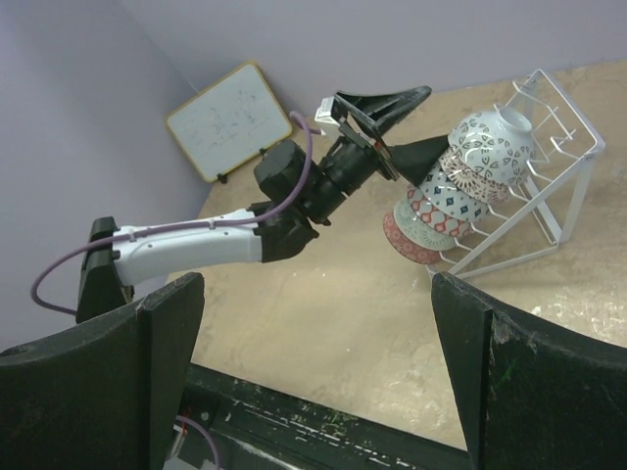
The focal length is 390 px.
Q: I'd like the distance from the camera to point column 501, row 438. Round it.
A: Point column 501, row 438 has a depth from the camera of 9 centimeters.
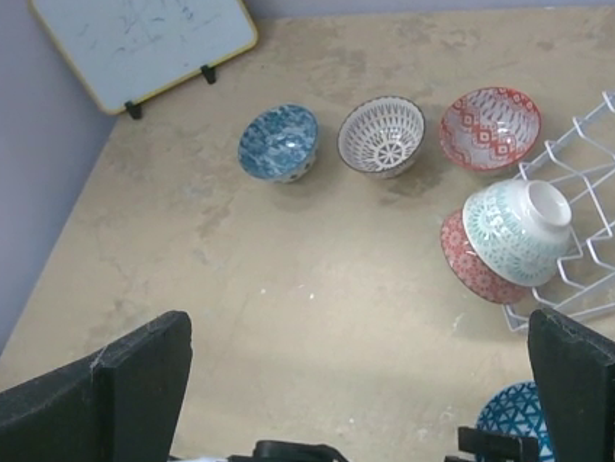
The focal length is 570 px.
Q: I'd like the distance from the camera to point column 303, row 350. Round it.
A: Point column 303, row 350 has a depth from the camera of 69 centimeters.
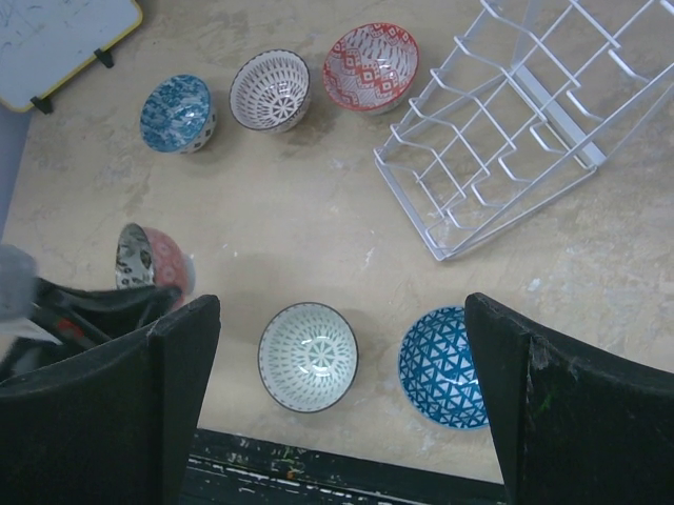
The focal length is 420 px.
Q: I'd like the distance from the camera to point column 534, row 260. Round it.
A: Point column 534, row 260 has a depth from the camera of 45 centimeters.
